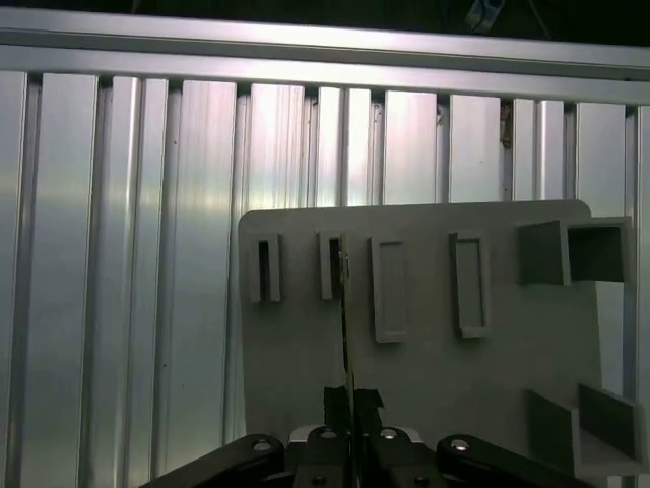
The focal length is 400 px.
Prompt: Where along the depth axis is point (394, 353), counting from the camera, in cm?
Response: 22.5 cm

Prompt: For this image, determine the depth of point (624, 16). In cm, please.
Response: 109.7 cm

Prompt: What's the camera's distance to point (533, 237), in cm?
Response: 21.6 cm

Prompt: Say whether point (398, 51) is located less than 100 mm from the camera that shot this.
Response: no

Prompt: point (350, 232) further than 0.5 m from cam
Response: no

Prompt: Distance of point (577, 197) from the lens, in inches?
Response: 9.6 in

